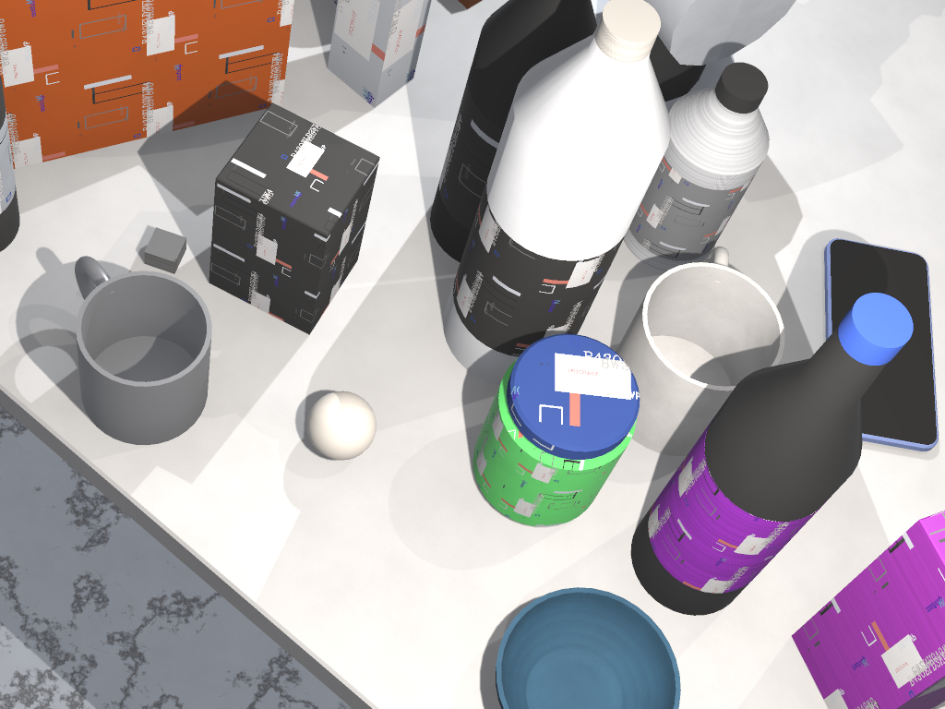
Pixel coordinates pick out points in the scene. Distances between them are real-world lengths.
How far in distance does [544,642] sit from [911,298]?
1.268 feet

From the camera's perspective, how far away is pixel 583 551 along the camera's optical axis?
3.161 ft

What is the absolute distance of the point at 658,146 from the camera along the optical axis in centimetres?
82.2

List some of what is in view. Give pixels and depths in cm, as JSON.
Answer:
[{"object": "ball", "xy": [341, 426], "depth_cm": 93.0}, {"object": "bottle", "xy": [702, 170], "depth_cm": 98.0}]

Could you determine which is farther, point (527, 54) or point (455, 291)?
point (455, 291)

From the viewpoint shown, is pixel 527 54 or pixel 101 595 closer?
pixel 527 54

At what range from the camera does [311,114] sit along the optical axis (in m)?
1.091

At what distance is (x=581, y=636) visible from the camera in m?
0.926

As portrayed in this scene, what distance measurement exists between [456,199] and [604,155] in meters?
0.216

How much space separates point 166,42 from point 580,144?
31.9cm

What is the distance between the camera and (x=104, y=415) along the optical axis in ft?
3.026

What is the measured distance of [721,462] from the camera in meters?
0.818

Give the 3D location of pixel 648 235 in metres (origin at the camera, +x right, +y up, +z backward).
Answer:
(0.121, 0.082, -1.056)

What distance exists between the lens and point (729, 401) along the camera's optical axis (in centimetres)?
81.5

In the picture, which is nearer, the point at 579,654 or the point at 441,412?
the point at 579,654

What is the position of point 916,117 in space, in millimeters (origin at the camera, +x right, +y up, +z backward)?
(346, 184, -1195)

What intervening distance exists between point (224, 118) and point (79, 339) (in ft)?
0.822

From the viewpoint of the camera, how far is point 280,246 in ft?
3.062
